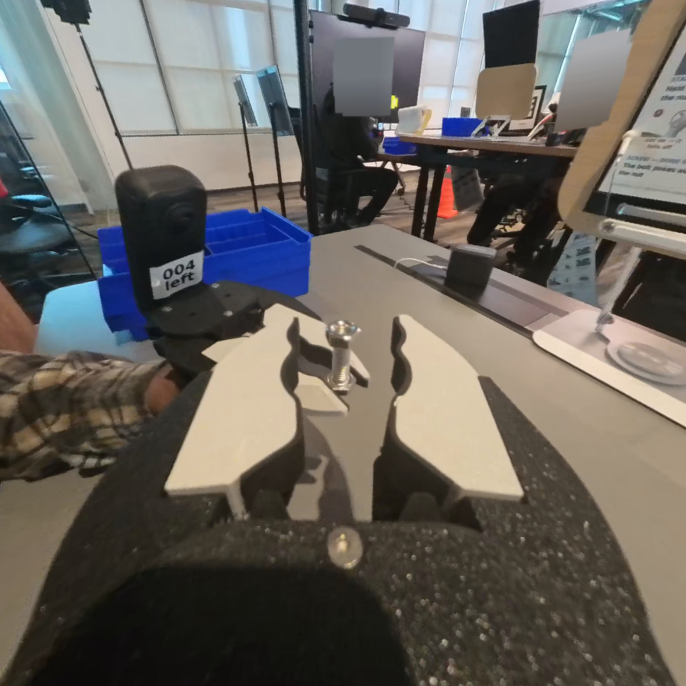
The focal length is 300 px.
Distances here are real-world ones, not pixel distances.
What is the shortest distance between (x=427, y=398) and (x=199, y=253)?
0.637 feet

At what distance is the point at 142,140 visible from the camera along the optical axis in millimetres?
3671

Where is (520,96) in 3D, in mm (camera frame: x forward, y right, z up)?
(1559, 948, 1317)

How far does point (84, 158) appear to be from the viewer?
3.362m

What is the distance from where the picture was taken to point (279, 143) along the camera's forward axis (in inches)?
178.43

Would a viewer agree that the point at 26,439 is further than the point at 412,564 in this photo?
Yes

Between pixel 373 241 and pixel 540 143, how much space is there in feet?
4.616

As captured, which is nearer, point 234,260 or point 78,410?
point 78,410

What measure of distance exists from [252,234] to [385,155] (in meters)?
2.129

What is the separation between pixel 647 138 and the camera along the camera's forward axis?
29.4 centimetres

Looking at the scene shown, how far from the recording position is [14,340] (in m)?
0.598

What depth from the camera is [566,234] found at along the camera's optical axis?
1108 millimetres

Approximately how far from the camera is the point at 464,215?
369.6 centimetres

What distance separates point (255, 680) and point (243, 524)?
0.019 metres

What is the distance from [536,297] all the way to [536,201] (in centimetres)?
194.6

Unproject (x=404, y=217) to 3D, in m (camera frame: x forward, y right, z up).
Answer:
(3.632, 0.768, 1.551)

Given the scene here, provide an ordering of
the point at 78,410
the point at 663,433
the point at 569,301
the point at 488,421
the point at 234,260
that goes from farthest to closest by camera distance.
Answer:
the point at 569,301 → the point at 234,260 → the point at 663,433 → the point at 78,410 → the point at 488,421

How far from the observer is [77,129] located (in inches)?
126.75

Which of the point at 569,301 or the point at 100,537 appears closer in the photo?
the point at 100,537

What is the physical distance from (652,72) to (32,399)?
0.638 meters

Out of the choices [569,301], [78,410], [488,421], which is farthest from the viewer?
[569,301]

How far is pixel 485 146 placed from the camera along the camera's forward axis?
1.579m

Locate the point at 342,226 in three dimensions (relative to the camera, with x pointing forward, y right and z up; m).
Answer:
(2.712, 0.000, 1.066)
